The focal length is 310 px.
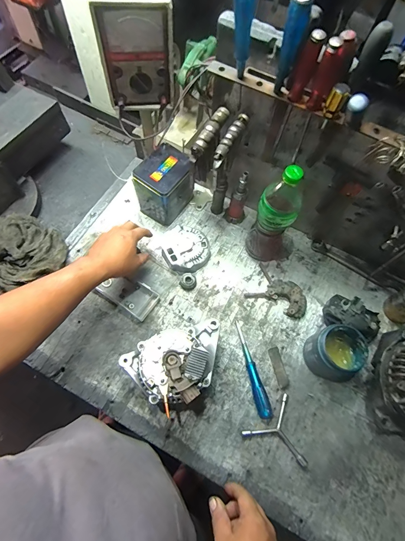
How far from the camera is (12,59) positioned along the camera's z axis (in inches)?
57.36

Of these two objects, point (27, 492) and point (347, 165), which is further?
point (347, 165)

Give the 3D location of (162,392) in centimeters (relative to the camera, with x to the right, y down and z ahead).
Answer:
(-6.3, 19.1, 47.8)

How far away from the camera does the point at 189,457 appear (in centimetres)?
57.7

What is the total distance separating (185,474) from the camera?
1.25 meters

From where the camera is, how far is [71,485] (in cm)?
30.2

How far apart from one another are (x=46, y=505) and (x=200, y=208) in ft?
2.20

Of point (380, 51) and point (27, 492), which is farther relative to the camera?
point (380, 51)

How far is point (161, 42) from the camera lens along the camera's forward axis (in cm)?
50.8

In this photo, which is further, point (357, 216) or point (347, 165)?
point (357, 216)

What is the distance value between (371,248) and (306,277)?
0.16 meters

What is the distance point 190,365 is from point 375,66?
49.7 cm

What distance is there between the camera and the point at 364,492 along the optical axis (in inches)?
22.53

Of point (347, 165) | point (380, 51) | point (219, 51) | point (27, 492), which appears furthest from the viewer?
point (347, 165)

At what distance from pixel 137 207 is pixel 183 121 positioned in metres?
0.47

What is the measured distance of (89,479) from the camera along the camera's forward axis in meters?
0.32

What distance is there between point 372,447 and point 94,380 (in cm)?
57.0

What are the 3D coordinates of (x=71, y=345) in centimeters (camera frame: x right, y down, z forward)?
(-27.6, 15.8, 64.6)

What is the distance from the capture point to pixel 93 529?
276mm

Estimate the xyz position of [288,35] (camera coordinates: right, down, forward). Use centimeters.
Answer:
(11.0, -30.0, 39.1)

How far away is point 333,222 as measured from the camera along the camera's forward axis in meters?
0.71

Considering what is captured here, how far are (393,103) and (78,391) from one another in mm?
733

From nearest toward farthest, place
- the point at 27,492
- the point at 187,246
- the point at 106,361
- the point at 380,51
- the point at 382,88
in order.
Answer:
the point at 27,492 < the point at 380,51 < the point at 382,88 < the point at 106,361 < the point at 187,246
